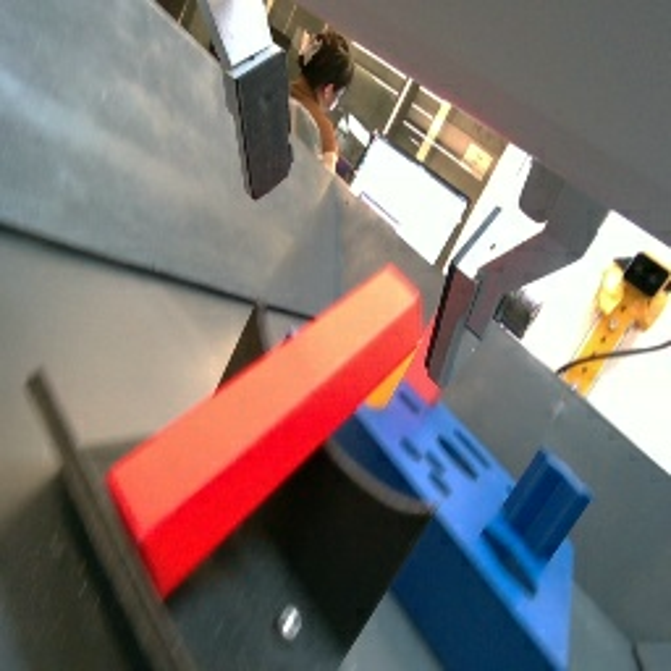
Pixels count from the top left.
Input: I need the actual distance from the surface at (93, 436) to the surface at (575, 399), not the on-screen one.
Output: 55.2 cm
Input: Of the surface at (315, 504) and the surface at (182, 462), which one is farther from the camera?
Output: the surface at (315, 504)
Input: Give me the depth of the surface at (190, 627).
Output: 15.0 cm
